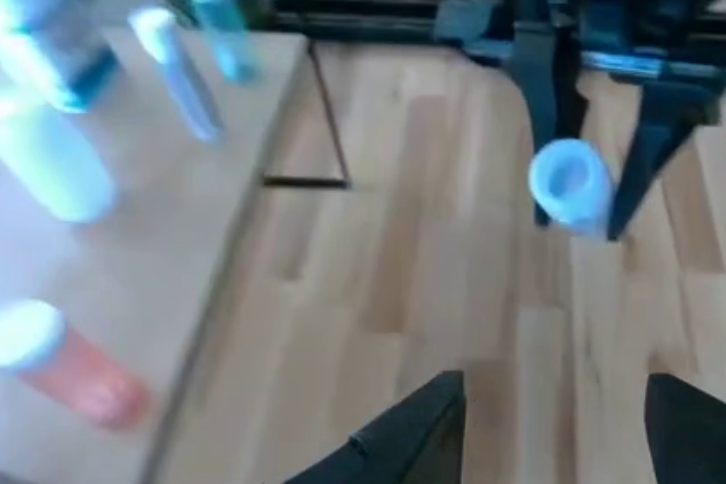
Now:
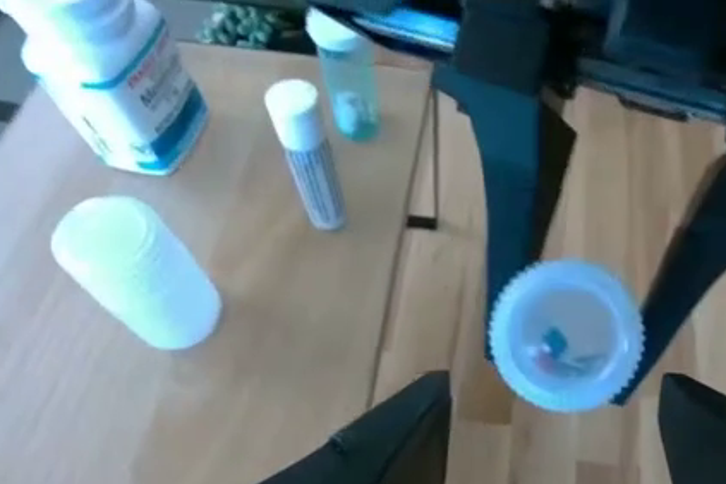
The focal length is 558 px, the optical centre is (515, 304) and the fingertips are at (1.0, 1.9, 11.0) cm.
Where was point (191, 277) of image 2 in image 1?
[87, 158]
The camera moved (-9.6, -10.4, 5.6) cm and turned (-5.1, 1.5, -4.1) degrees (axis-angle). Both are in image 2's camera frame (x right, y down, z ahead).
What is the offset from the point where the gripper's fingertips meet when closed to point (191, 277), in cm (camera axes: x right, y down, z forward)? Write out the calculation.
In image 1: (87, 158)
Lens distortion: small
Corrected for the turn = (87, 158) rotated by (5.1, -1.5, 4.1) degrees = (64, 67)
Disparity in y = 67 - 277 = -210 px
Pixels from centre = 67 - 304 = -237 px
Depth = (focal length * move down - pixels from centre * move ahead) / disparity = (558 * (-10.4) - (-237) * 5.6) / (-210) = (-5803.2 - (-1327.2)) / (-210) = -4476 / (-210) = 21.3 cm
Right of the camera = (x - centre x) * depth / focal length = (191 - 515) * 21.3 / 558 = -12.4 cm
Down from the camera = (y - centre y) * depth / focal length = (277 - 304) * 21.3 / 558 = -1.0 cm
From the fingertips = (right, down, depth) - fingertips = (-12.4, -1.0, 21.3) - (1.0, 1.9, 11.0) = (-13.4, -2.9, 10.3) cm
Between the fingers? no
